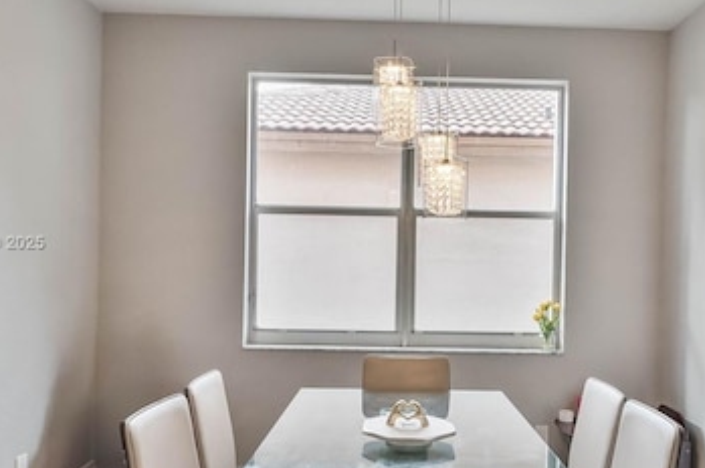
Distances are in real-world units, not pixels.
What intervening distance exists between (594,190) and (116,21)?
113 inches

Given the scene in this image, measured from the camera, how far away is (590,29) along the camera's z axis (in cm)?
392

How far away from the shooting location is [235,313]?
4.05 meters

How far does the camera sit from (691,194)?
11.5 feet

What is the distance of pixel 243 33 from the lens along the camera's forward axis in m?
4.08

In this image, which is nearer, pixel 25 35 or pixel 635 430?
pixel 635 430

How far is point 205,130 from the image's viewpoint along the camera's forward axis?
410 centimetres

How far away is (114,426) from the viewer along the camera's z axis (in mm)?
4101

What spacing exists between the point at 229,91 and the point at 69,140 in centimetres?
87

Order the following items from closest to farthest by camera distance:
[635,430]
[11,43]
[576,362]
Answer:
[635,430], [11,43], [576,362]

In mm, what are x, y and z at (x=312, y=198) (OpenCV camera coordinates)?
(-222, -204, 4123)

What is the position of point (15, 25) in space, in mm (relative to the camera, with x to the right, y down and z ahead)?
(-1450, -908, 3254)

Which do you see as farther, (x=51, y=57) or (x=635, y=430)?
(x=51, y=57)

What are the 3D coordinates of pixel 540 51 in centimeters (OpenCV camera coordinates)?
(109, -105, 396)

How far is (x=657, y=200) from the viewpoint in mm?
3906

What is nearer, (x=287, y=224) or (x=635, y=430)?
(x=635, y=430)

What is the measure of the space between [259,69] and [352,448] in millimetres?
2531

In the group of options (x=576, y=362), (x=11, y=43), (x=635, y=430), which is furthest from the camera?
(x=576, y=362)

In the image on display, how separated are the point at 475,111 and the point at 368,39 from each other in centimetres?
74

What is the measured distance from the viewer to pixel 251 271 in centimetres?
411

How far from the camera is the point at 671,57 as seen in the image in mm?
3856

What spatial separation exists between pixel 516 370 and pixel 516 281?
51 cm

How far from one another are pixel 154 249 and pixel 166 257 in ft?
0.27
